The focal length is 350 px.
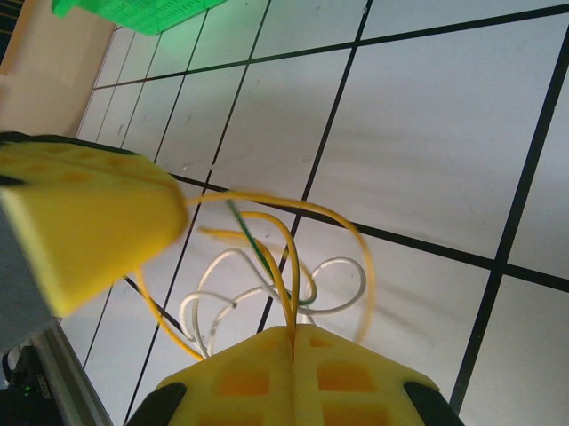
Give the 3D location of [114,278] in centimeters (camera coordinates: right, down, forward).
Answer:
(-4.4, 1.6, 9.1)

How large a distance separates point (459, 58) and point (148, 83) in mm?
345

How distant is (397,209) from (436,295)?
0.041 metres

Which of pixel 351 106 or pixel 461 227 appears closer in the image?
pixel 461 227

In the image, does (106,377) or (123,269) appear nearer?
(123,269)

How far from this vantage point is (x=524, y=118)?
13.0cm

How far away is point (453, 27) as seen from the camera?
0.159 metres

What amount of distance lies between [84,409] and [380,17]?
0.381 metres

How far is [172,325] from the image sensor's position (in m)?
0.250

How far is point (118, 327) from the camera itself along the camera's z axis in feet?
0.994

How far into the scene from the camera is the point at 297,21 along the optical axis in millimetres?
239

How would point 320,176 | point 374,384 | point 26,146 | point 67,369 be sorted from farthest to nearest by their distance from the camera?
point 67,369, point 320,176, point 26,146, point 374,384

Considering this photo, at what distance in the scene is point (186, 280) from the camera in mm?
252

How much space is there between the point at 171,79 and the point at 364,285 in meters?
0.304

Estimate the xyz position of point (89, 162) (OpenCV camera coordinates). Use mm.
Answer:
(-59, -16, 105)

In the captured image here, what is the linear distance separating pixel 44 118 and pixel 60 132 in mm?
31

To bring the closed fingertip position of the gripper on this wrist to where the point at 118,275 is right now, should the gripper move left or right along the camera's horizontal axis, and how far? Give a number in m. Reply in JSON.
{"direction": "left", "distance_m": 0.045}

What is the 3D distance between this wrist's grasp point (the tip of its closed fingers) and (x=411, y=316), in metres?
0.068

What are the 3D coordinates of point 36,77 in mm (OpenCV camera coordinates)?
(-401, -225, 561)

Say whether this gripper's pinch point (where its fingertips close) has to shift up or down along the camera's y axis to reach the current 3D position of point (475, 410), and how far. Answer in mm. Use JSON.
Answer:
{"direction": "down", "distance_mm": 31}

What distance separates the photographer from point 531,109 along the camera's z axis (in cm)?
12.9

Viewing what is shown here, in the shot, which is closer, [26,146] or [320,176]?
[26,146]

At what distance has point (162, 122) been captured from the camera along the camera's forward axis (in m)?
0.346

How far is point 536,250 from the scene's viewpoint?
118 mm

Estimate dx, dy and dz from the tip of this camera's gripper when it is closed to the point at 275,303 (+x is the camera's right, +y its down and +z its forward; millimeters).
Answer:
(-7, 13, 96)

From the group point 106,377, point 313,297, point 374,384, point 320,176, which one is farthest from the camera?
point 106,377
